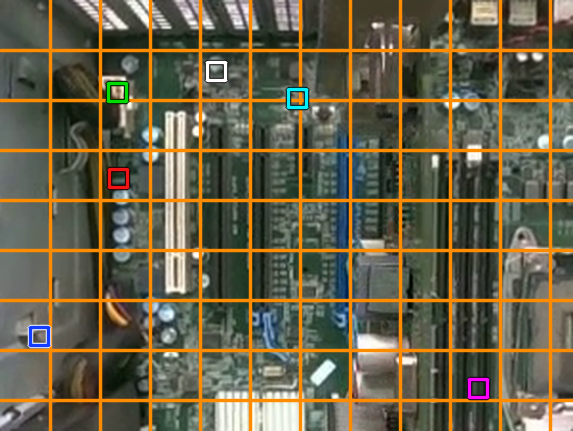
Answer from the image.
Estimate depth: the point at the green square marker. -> About 0.350 metres.
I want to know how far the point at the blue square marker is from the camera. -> Depth: 0.297 metres.
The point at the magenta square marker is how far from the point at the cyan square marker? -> That's roughly 0.167 metres.
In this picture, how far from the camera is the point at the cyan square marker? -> 0.370 metres from the camera.
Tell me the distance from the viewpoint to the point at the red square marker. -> Approximately 0.371 metres.
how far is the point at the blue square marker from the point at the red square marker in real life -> They're about 0.101 metres apart.
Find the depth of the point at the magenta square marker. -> Looks like 0.359 metres.
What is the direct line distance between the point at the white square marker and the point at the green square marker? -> Straight line: 0.050 metres.
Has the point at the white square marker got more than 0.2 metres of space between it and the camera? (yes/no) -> Yes
